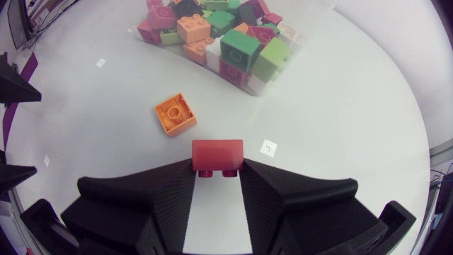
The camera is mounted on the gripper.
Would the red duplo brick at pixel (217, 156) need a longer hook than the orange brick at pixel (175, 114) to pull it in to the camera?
No
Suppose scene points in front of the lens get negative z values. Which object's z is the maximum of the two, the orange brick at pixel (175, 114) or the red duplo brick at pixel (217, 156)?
The red duplo brick
